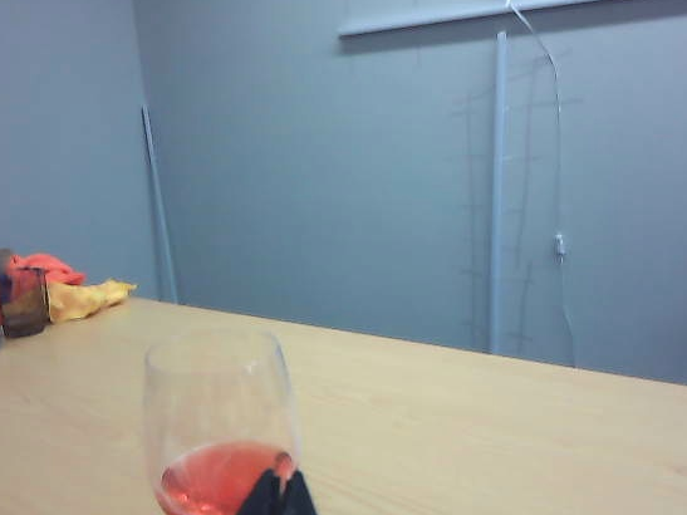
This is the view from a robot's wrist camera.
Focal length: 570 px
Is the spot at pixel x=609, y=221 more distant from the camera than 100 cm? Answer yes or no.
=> yes
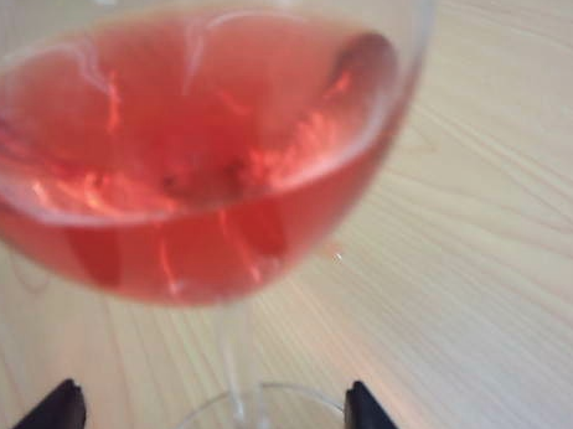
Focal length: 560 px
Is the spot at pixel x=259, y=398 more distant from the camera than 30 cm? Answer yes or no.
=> no
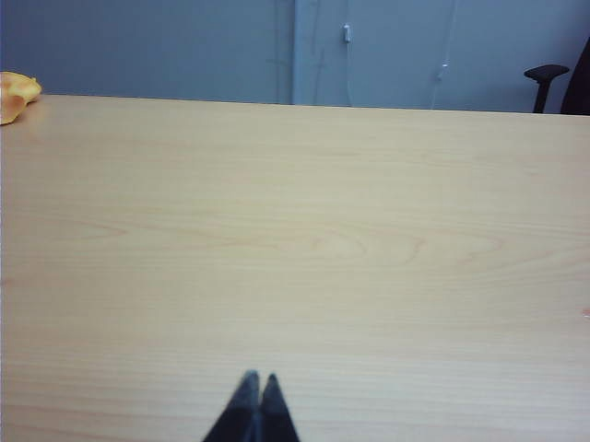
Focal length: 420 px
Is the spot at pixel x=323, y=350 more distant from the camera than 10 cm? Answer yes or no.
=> yes
